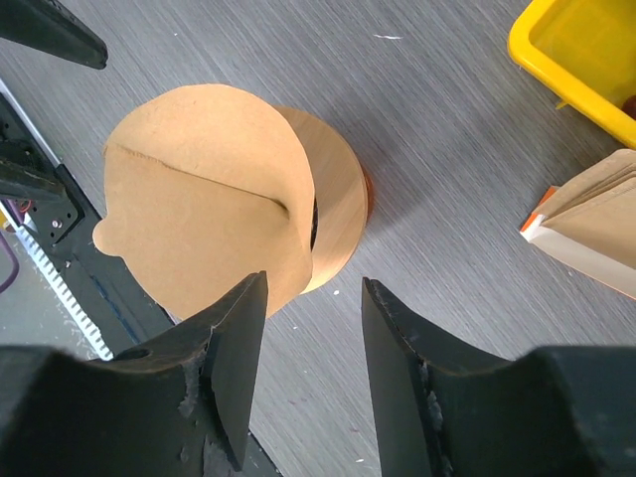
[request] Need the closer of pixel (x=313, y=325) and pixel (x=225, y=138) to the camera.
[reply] Pixel (x=225, y=138)
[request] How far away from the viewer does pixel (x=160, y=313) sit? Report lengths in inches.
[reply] About 18.2 inches
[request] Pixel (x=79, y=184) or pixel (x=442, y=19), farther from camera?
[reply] Pixel (x=79, y=184)
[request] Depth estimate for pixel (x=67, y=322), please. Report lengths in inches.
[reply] About 20.1 inches
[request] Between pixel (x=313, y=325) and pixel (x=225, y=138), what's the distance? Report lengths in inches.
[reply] About 10.2 inches
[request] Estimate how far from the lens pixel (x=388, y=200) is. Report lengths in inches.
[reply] About 14.3 inches
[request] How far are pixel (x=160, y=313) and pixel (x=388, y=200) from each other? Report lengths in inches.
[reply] About 11.8 inches
